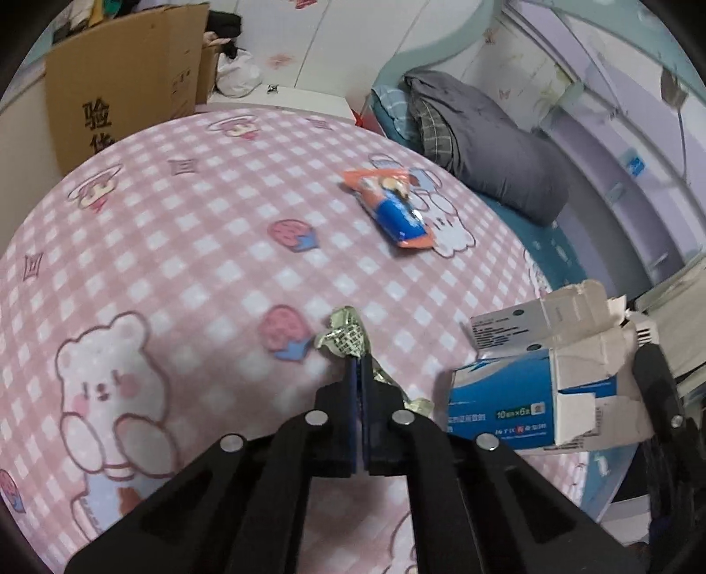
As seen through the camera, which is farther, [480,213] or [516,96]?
[516,96]

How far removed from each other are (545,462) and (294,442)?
0.677 ft

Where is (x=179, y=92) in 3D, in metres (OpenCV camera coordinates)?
(-0.505, -0.582, 0.489)

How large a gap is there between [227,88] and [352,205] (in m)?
1.078

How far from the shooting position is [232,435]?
0.221 feet

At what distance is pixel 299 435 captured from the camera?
0.069 m

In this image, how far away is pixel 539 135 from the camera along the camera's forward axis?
128.4 centimetres

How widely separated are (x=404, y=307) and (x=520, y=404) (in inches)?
3.60

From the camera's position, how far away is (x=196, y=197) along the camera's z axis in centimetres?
15.1

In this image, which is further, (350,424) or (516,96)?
(516,96)

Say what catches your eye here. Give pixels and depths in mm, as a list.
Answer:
- pink checked tablecloth (199, 247): 136 mm
- crumpled silver-green foil wrapper (344, 338): 135 mm

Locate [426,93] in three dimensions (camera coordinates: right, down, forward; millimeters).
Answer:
(294, -837, 869)

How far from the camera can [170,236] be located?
0.131m

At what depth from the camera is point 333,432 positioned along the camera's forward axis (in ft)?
0.250

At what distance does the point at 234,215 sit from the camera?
15.6 cm

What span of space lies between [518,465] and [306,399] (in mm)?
95

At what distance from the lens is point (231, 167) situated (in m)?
0.176

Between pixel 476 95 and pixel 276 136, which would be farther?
pixel 476 95
